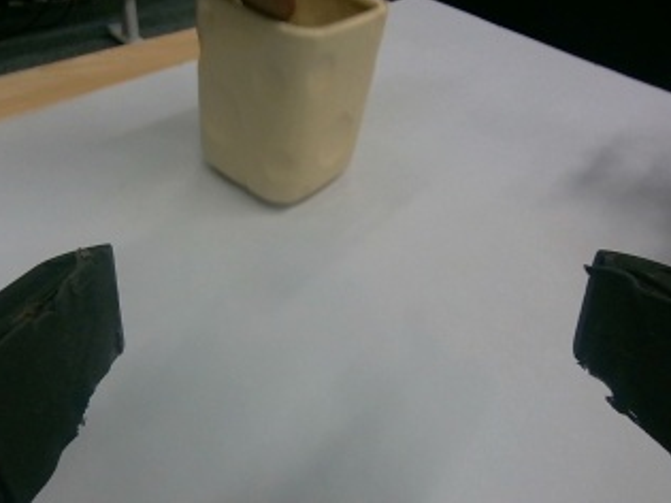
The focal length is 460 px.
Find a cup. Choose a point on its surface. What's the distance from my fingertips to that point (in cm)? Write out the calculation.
Where the fingertips would meet: pixel (343, 278), depth ≈ 11.4 cm
Cup: pixel (290, 92), depth ≈ 22.8 cm
Forward = object depth - fingertip depth = 22.8 - 11.4 = 11.4 cm
Right of the fingertips ≈ -1.6 cm
Down from the fingertips ≈ -8.4 cm
Straight-line distance = √(forward² + right² + down²) = √(11.4² + (-1.6)² + (-8.4)²) = 14.3 cm
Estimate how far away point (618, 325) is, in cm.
7.6
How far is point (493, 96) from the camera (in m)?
0.442
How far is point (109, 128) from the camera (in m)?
0.322
